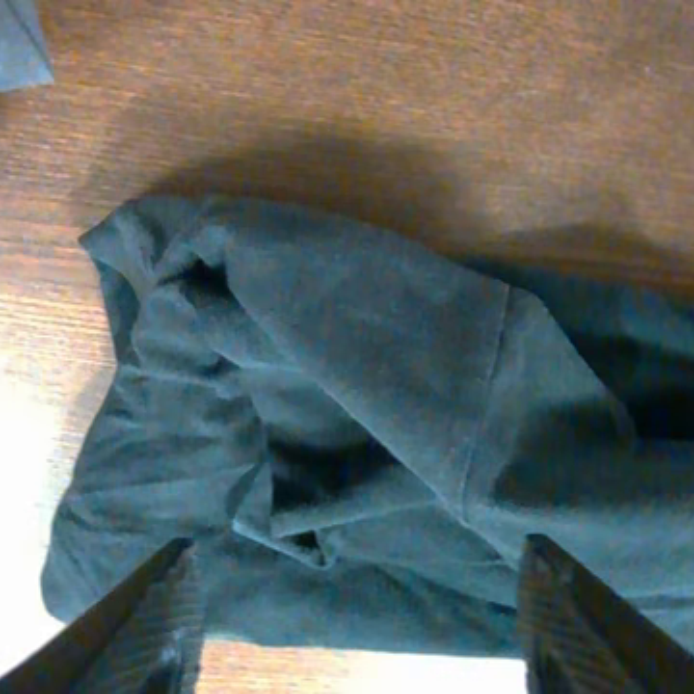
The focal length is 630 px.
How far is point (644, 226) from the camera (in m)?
0.232
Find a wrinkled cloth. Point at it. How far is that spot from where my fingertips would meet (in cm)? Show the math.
Where the fingertips would meet: pixel (358, 570), depth: about 9.5 cm
Wrinkled cloth: pixel (386, 407), depth: about 17.7 cm
Forward = object depth - fingertip depth = 17.7 - 9.5 = 8.2 cm
Right of the fingertips: about 0.7 cm
Down from the fingertips: about -1.7 cm
Straight-line distance = sqrt(forward^2 + right^2 + down^2) = sqrt(8.2^2 + 0.7^2 + (-1.7)^2) = 8.4 cm
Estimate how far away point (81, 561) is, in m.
0.238
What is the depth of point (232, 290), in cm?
18.2
